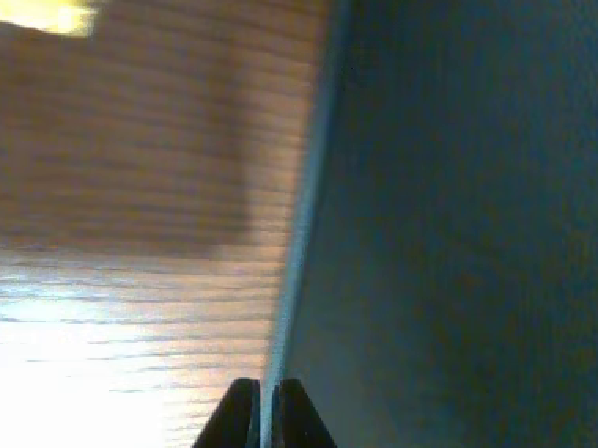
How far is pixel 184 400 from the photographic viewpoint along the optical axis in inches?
4.93

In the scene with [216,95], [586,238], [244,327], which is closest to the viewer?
[586,238]

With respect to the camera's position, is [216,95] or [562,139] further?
[216,95]

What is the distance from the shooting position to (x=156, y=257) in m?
0.111

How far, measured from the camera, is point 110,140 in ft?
0.325

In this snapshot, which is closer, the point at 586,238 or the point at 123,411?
the point at 586,238

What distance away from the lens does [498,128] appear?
7.7 centimetres

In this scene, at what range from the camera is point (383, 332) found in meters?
0.099

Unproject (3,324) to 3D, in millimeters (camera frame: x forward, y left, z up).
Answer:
(99, 60, -20)

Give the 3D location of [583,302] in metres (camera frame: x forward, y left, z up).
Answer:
(0.064, -0.034, -0.010)

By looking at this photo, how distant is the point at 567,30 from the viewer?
0.068m

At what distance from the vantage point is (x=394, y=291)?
96 mm

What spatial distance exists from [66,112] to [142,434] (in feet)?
0.257

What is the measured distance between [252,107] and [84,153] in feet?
0.120

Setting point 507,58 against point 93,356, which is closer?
point 507,58

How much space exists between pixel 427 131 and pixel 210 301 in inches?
2.49

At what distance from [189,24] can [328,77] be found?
1.33 inches

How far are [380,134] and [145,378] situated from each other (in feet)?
0.252

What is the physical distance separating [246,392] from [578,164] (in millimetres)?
60

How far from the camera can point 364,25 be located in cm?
10.7

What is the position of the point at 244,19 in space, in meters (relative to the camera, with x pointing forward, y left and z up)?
(0.105, 0.011, 0.042)

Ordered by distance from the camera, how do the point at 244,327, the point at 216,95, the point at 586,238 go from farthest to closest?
the point at 244,327 → the point at 216,95 → the point at 586,238

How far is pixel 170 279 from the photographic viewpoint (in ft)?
0.374
